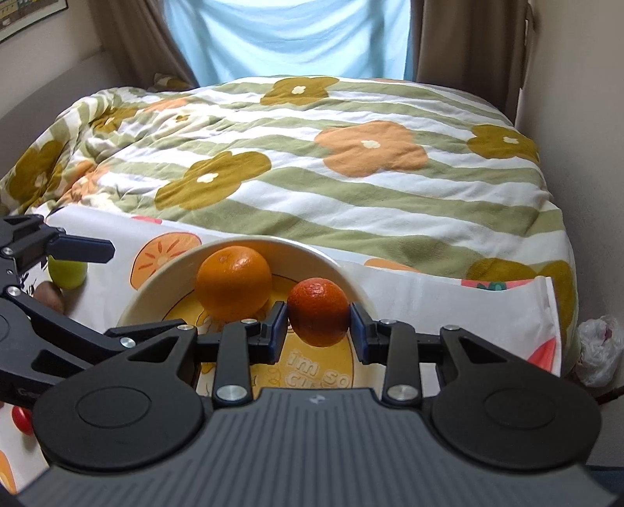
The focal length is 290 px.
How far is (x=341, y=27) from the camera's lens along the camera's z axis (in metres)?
1.117

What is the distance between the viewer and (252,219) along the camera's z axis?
1.821 feet

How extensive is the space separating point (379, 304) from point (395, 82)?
1000mm

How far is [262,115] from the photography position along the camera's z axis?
89.8 centimetres

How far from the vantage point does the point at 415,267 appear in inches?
17.92

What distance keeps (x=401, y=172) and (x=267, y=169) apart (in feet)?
1.023

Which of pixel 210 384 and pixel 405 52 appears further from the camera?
pixel 405 52

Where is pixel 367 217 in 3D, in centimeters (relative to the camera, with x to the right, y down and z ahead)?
(9.9, -4.1, 54.5)

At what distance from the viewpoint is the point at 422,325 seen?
20.7 cm

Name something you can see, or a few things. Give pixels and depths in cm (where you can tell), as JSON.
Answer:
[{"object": "striped quilt", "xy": [312, 176], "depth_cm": 63.5}, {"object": "pale blue cloth", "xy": [289, 39], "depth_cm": 120.7}, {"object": "crumpled plastic bag", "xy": [599, 349]}, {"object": "bowl", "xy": [156, 291], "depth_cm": 21.5}]

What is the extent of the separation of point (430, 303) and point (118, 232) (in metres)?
0.364

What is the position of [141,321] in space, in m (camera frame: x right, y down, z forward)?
(-0.143, 0.067, 0.201)

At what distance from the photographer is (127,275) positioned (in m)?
0.265

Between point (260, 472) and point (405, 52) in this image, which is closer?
point (260, 472)

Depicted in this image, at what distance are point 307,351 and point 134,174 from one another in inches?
33.73

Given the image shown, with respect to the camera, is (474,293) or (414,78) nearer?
(474,293)

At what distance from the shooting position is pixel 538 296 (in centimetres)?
17.9

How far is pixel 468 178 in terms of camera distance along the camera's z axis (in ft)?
1.938
